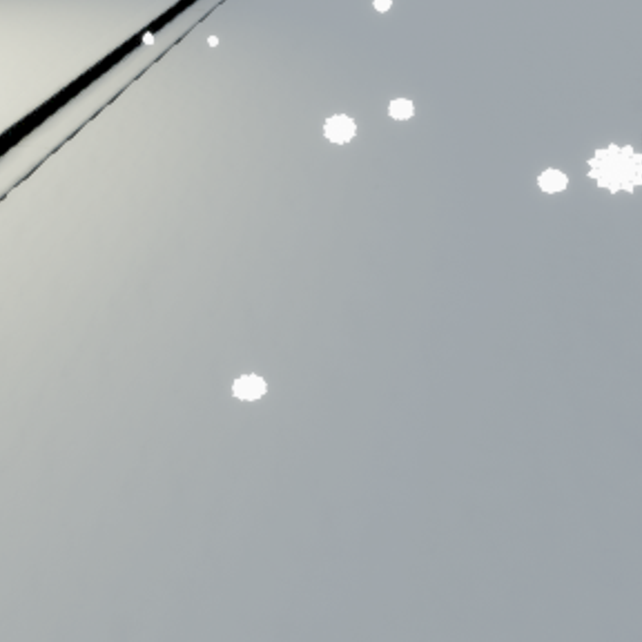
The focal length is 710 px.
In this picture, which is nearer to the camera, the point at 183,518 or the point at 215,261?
the point at 183,518

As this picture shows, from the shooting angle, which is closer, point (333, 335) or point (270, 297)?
point (333, 335)

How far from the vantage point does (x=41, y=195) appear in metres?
5.51

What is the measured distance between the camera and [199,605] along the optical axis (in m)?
2.90

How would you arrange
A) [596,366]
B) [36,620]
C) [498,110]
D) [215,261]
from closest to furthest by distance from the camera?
[36,620], [596,366], [215,261], [498,110]

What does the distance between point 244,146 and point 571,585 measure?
4277 mm

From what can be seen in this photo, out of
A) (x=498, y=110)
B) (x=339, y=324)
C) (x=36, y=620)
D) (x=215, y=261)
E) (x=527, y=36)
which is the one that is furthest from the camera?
(x=527, y=36)

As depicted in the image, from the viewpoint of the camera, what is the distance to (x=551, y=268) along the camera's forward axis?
455cm

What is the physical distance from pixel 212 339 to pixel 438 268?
148 centimetres

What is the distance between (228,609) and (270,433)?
846 mm

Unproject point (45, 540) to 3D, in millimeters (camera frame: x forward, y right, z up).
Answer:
(3108, -1165, -886)

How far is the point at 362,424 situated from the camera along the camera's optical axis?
11.8 feet

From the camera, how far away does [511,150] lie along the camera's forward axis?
5881 millimetres

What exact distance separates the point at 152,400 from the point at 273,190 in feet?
7.44

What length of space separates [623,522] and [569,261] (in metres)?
1.83

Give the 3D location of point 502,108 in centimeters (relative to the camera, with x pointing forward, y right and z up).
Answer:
(659, 165, 199)

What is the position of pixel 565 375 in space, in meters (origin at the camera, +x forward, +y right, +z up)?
(3.86, 1.17, -0.22)

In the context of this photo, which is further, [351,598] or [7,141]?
[7,141]

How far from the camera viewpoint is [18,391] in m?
3.76

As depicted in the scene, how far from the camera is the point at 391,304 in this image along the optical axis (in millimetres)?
4297

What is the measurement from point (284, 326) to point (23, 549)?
5.75ft

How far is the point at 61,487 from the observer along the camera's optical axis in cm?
331

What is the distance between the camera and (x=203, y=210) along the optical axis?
525 cm
